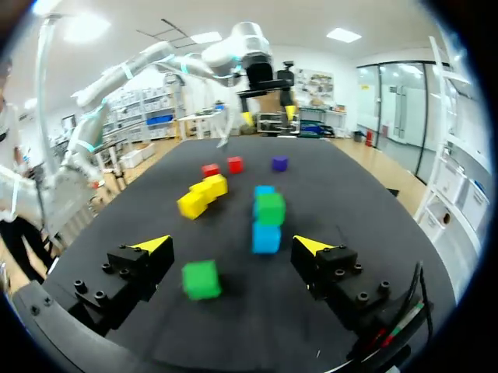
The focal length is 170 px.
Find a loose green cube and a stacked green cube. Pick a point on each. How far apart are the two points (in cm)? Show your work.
Loose green cube: at (201, 279), depth ≈ 13.3 cm
Stacked green cube: at (270, 208), depth ≈ 18.4 cm
Difference in the image plane ≈ 9.4 cm
Depth difference = 18.4 - 13.3 = 5.1 cm
Straight-line distance = sqrt(difference in the image plane^2 + depth difference^2) = sqrt(9.4^2 + 5.1^2) = 10.7 cm
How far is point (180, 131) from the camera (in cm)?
417.5
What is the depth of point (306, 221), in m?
0.238
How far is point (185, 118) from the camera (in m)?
2.136
